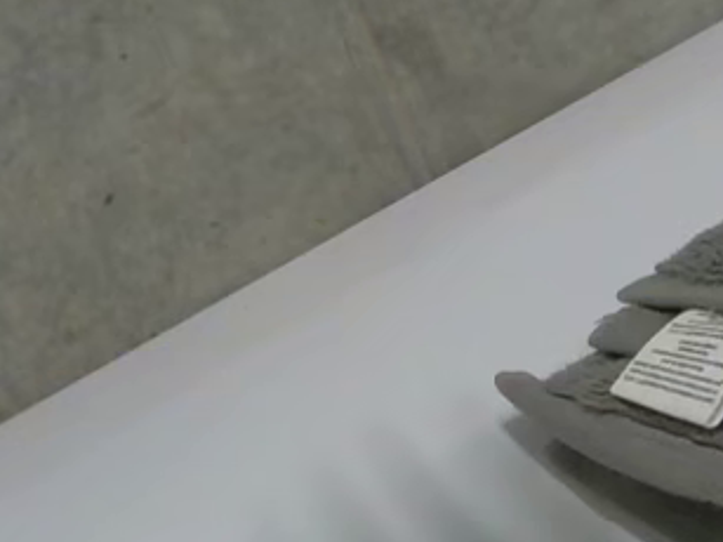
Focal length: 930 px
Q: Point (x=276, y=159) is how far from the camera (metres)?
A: About 0.683 metres
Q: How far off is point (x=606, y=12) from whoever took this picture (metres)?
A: About 0.732 metres
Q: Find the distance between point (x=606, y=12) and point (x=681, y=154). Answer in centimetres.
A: About 27.1 centimetres
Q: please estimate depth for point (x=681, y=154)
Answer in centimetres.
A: About 50.5 centimetres
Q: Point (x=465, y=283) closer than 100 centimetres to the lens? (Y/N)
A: Y
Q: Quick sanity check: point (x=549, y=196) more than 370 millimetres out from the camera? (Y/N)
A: Y
